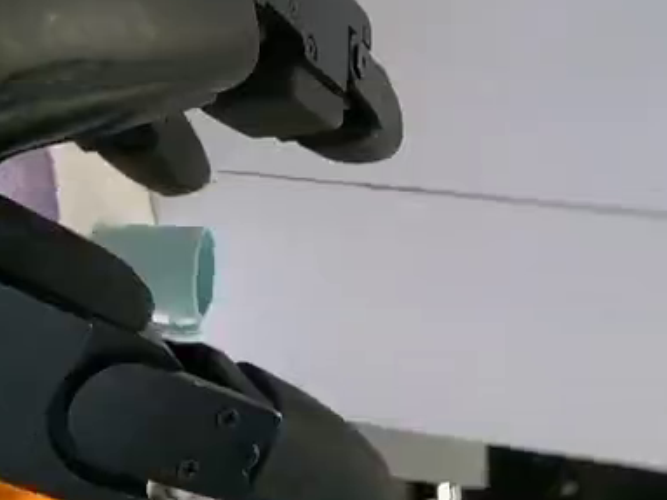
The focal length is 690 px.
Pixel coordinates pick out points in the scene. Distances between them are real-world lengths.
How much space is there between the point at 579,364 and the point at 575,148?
0.842 feet

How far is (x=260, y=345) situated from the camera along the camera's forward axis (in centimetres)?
78.6

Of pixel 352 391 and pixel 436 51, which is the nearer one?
pixel 436 51

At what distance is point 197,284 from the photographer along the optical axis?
0.542m

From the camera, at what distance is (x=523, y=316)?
0.714m

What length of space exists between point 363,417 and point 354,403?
0.082ft

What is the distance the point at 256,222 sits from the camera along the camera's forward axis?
26.85 inches

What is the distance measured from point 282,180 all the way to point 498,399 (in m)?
0.358

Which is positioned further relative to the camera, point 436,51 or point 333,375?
point 333,375

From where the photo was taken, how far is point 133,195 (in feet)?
2.108

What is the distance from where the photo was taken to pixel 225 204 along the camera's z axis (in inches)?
26.51

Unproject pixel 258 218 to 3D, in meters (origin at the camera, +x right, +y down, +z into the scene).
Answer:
(-0.075, -0.031, 0.679)

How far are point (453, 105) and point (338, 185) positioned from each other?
0.421ft

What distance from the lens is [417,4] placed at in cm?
54.0

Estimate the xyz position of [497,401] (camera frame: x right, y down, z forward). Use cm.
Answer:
(18.2, 17.1, 79.0)

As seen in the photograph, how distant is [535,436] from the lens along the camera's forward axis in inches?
32.00

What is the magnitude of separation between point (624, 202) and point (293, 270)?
12.42 inches

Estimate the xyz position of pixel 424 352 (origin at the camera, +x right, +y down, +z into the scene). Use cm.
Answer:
(9.7, 11.3, 76.2)

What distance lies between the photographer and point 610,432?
2.604 ft

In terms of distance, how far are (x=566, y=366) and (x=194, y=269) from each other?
0.435 m
